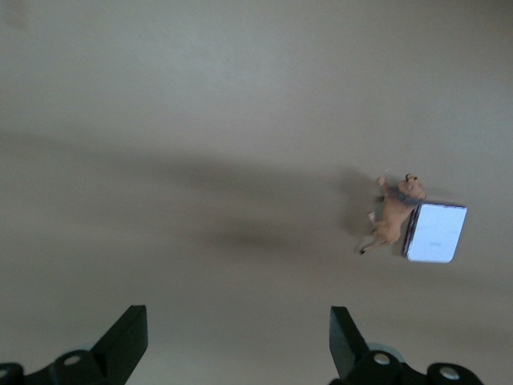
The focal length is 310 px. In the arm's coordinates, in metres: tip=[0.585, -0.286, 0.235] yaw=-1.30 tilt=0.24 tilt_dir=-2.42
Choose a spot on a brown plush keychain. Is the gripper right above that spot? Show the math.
Brown plush keychain: at (403, 196)
Spot straight below the gripper: (230, 187)
Gap right in the image ~ 0.200 m
Gap up in the image ~ -0.005 m
Image right, in the arm's axes = (cos(yaw), sin(yaw)) = (cos(-1.30), sin(-1.30)) = (0.267, -0.964)
Image up, in the arm's axes = (-sin(yaw), cos(yaw)) = (0.964, 0.267)
Move = gap right * image right + gap up * image up = 0.200 * (0.267, -0.964) + (-0.005) * (0.964, 0.267) = (0.049, -0.194) m
Target = tip + move = (0.585, -0.286) + (0.049, -0.194) = (0.634, -0.480) m
Distance to move = sqrt(0.049**2 + (-0.194)**2) = 0.200 m
Lined up (within 0.02 m)? 0.200 >= 0.02, so no
